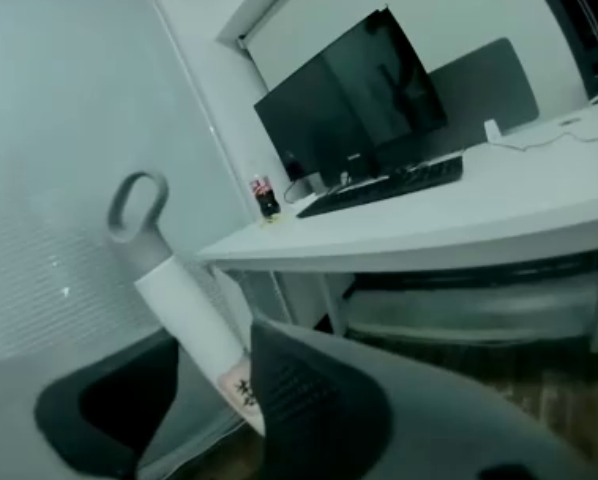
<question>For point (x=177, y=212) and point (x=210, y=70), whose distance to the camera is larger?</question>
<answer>point (x=210, y=70)</answer>
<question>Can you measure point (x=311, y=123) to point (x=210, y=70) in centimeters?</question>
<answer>62.8 centimetres</answer>
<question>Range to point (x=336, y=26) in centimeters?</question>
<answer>81.8 centimetres</answer>
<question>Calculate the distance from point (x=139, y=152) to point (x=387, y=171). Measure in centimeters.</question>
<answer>89.6 centimetres</answer>
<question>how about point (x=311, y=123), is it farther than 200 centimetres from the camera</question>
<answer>no</answer>
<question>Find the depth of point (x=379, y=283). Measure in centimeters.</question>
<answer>146.4 centimetres</answer>
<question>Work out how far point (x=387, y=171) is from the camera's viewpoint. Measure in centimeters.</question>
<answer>83.0 centimetres</answer>
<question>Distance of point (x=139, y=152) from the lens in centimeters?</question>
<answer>69.9 centimetres</answer>
